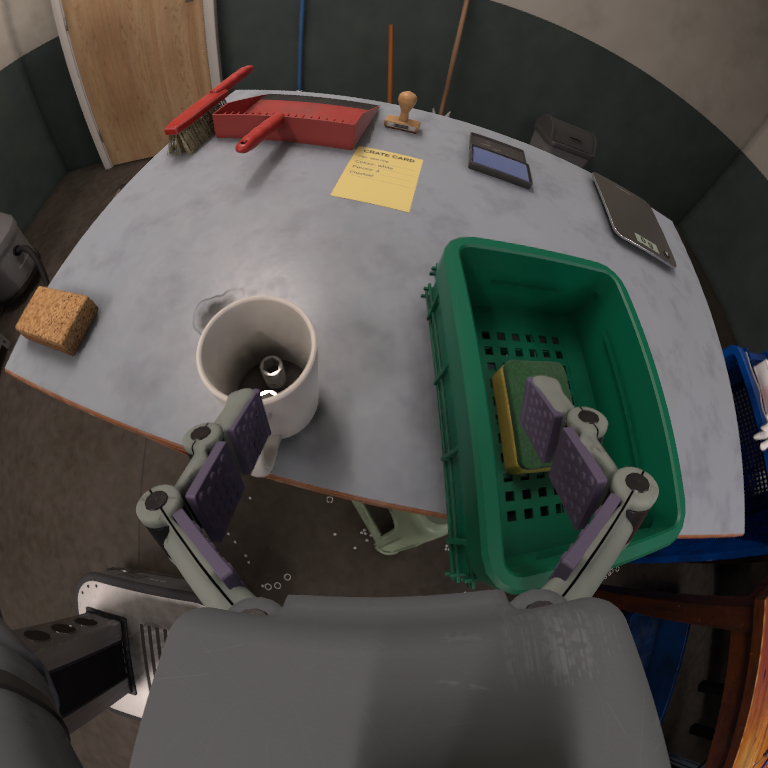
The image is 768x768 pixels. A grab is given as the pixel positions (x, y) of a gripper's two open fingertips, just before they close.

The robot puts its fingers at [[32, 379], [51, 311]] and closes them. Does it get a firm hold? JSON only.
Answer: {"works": false, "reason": "finger_hits_object"}

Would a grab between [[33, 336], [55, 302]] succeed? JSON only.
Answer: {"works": false, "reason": "too_narrow"}

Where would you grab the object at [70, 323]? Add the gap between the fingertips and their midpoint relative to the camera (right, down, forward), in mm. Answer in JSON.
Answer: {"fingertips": [[52, 361], [84, 293]], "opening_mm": 90, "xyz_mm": [-358, -66, 280]}

